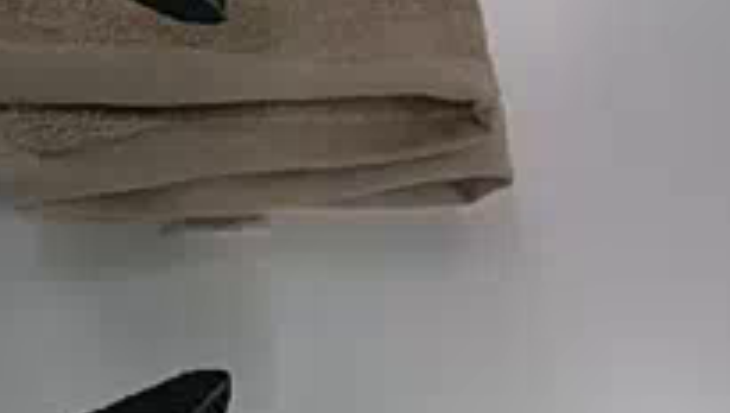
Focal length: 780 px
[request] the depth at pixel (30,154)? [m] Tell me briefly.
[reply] The distance from the camera to pixel (30,154) is 0.233m.
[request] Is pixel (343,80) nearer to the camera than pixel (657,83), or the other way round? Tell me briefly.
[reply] Of the two, pixel (657,83) and pixel (343,80), the one nearest the camera is pixel (343,80).
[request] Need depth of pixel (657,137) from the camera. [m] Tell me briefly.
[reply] The camera is separated from pixel (657,137) by 0.337m.
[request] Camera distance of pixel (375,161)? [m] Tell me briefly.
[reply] Pixel (375,161) lies at roughly 0.254m from the camera.
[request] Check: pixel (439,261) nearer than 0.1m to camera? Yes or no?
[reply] No.
